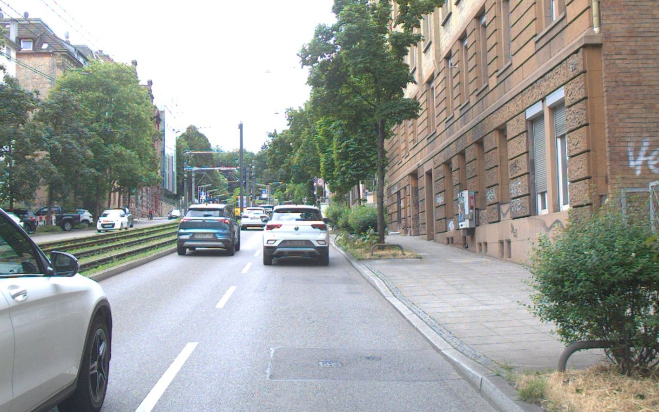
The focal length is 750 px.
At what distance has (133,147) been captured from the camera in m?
65.9

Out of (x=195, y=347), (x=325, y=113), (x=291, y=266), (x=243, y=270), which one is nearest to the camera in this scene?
(x=195, y=347)

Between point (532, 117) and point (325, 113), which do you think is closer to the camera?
point (532, 117)

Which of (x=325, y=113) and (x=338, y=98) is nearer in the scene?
(x=338, y=98)

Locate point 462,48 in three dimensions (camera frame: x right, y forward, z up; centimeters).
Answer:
(422, 2385, 475)

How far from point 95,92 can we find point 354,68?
181 ft

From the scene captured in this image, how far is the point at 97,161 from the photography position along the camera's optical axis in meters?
60.6

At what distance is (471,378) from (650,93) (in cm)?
834

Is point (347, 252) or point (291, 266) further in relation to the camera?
point (347, 252)

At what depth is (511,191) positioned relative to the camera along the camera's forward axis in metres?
18.0

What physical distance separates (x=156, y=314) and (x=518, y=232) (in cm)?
968

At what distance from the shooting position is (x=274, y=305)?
38.4 ft

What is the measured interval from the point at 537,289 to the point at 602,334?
0.58 metres

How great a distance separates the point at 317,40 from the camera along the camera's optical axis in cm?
1953

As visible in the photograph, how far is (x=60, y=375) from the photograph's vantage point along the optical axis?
4696 millimetres

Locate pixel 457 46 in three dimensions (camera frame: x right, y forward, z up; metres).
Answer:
(4.10, 24.19, 4.87)

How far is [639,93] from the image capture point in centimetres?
1330

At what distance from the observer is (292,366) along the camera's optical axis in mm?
7322

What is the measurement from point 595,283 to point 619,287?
377 millimetres

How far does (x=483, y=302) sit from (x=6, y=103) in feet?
115

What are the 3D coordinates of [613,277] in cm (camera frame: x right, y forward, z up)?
(201, 537, -48)

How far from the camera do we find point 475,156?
21.6m

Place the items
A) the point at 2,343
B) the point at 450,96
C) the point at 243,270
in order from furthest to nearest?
the point at 450,96, the point at 243,270, the point at 2,343
